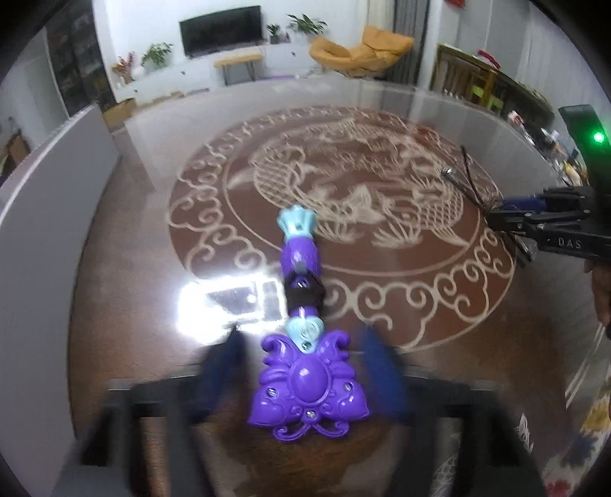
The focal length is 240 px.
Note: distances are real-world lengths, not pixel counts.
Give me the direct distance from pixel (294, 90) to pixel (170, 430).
Around 0.507 m, point to point.
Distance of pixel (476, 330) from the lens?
Maybe 0.134 m.
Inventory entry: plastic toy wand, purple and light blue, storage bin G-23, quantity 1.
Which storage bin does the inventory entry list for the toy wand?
Bin G-23
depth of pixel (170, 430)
I'd say 0.047 m.
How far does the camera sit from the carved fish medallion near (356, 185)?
It's about 0.209 m away.
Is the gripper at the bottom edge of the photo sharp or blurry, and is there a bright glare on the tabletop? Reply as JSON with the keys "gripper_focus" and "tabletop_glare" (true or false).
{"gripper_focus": "blurry", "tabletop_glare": true}
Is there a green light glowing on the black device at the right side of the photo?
Yes, a green light is glowing on it.
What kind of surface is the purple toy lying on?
A shiny brown tabletop
